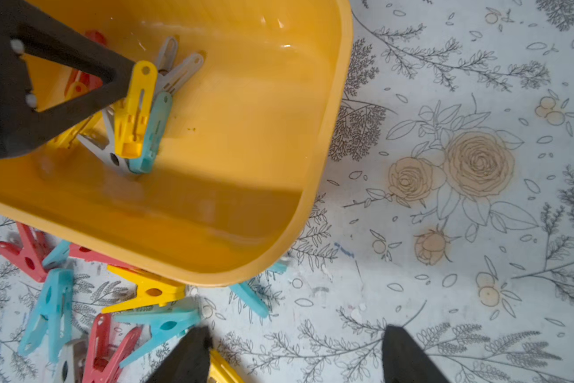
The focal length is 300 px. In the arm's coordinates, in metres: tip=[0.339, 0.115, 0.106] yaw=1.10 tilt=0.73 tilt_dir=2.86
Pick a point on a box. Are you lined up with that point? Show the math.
Box: at (341, 59)
Where the gripper would land, going straight down: (322, 301)
Error right in the picture ≈ 0.017 m
Error up in the picture ≈ 0.108 m
Picture right, in the arm's axes = (cos(yaw), sin(yaw)) = (cos(1.10), sin(1.10)) = (0.454, 0.891)
Picture up, in the arm's axes = (-sin(yaw), cos(yaw)) = (-0.891, 0.454)
Move = error right × picture right + error up × picture up = 0.017 × (0.454, 0.891) + 0.108 × (-0.891, 0.454) = (-0.089, 0.064) m
New position = tip + move = (0.339, 0.115) + (-0.089, 0.064) = (0.250, 0.179) m
Length of the move = √((-0.089)² + 0.064²) = 0.110 m
Lined up (within 0.02 m)? 0.110 ≥ 0.02, so no
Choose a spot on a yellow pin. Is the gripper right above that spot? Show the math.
Yellow pin: at (137, 110)
Where the gripper would land, going straight down: (322, 301)
Error right in the picture ≈ -0.123 m
Error up in the picture ≈ 0.114 m
Picture right, in the arm's axes = (cos(yaw), sin(yaw)) = (cos(1.10), sin(1.10)) = (0.454, 0.891)
Picture up, in the arm's axes = (-sin(yaw), cos(yaw)) = (-0.891, 0.454)
Move = error right × picture right + error up × picture up = -0.123 × (0.454, 0.891) + 0.114 × (-0.891, 0.454) = (-0.157, -0.058) m
New position = tip + move = (0.339, 0.115) + (-0.157, -0.058) = (0.182, 0.057) m
Length of the move = √((-0.157)² + (-0.058)²) = 0.167 m
Lined up (within 0.02 m)? 0.167 ≥ 0.02, so no
